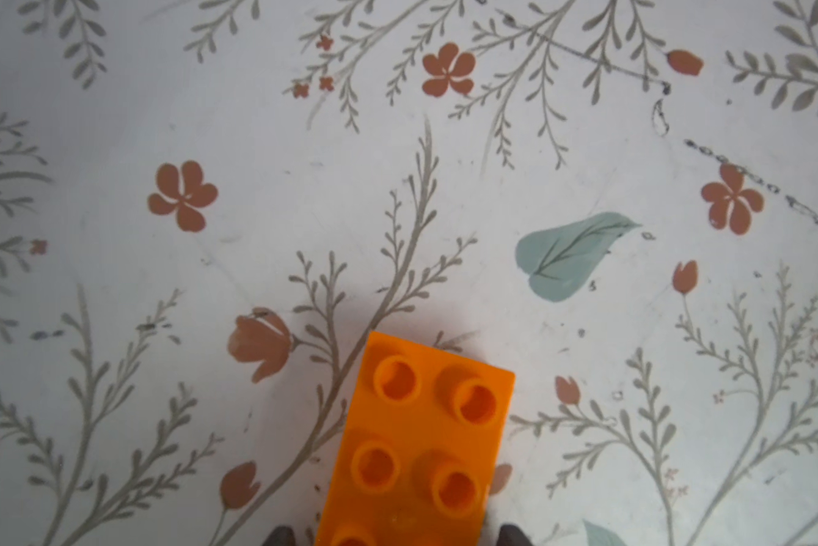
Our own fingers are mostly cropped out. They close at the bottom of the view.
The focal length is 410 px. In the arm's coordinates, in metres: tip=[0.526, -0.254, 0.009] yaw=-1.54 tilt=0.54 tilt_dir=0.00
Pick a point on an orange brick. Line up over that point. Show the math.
Orange brick: pixel (411, 508)
Where the gripper would land: (403, 545)
Error right in the picture: about 0.001 m
Error up in the picture: about 0.014 m
Picture right, in the arm's axes = (cos(yaw), sin(yaw)) = (cos(-1.54), sin(-1.54)) = (0.031, -1.000)
Picture up, in the arm's axes = (-sin(yaw), cos(yaw)) = (1.000, 0.031)
Move = error right * picture right + error up * picture up = 0.001 * (0.031, -1.000) + 0.014 * (1.000, 0.031) = (0.014, -0.001) m
Target = tip + move = (0.526, -0.254) + (0.014, -0.001) = (0.540, -0.255) m
Distance to move = sqrt(0.014^2 + (-0.001)^2) = 0.014 m
Lined up before the move (within 0.02 m)? 0.014 < 0.02, so yes
